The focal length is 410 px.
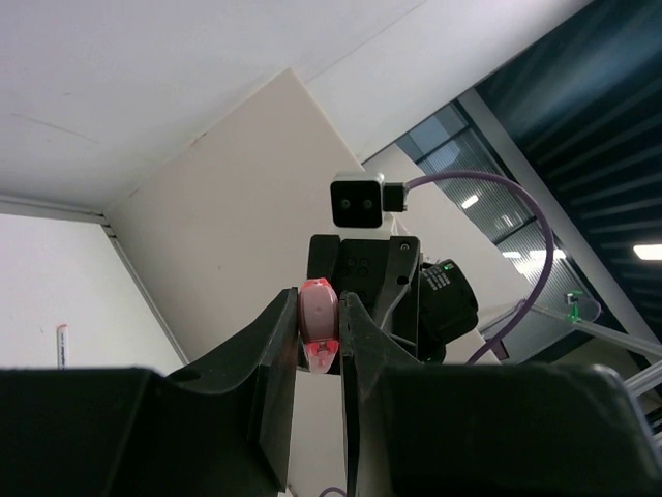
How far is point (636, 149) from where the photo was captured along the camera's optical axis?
116.17 inches

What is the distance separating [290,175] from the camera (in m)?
0.92

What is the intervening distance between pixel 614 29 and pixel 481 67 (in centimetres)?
132.1

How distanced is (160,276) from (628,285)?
4.60 metres

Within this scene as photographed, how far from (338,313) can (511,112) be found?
4.42 meters

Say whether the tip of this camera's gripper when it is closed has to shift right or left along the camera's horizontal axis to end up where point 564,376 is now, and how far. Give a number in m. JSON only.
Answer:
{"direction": "right", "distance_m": 0.026}

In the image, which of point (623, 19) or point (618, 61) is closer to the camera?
point (623, 19)

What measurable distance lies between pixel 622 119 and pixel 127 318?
11.179 ft

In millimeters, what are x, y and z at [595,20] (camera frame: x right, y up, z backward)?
(1674, 1468, -2581)

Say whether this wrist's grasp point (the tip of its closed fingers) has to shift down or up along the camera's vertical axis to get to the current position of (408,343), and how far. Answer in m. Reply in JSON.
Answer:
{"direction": "down", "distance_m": 0.044}

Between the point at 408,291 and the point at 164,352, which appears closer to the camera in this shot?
the point at 408,291

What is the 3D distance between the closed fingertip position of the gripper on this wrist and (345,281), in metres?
0.15

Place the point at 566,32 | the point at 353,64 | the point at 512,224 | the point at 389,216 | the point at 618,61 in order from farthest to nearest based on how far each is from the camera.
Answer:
the point at 512,224, the point at 566,32, the point at 618,61, the point at 353,64, the point at 389,216

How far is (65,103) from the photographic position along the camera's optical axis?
639mm

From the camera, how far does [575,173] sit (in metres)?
3.72

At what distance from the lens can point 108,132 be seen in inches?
29.62

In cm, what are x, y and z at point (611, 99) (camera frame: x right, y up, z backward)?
(197.4, 106.0, -286.0)

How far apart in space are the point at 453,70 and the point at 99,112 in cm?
141.0

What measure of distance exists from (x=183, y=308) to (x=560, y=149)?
149.24 inches

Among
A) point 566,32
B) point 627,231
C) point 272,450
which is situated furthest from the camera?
point 627,231

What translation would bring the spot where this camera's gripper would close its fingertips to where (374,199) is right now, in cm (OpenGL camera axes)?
(3.8, 5.8, -17.2)

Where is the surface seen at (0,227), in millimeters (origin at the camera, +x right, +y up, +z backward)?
(-536, 35, -643)

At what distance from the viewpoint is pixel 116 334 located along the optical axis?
0.73 meters

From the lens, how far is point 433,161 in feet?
14.34

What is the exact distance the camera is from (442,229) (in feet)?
6.77

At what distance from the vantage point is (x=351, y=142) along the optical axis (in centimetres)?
165.5
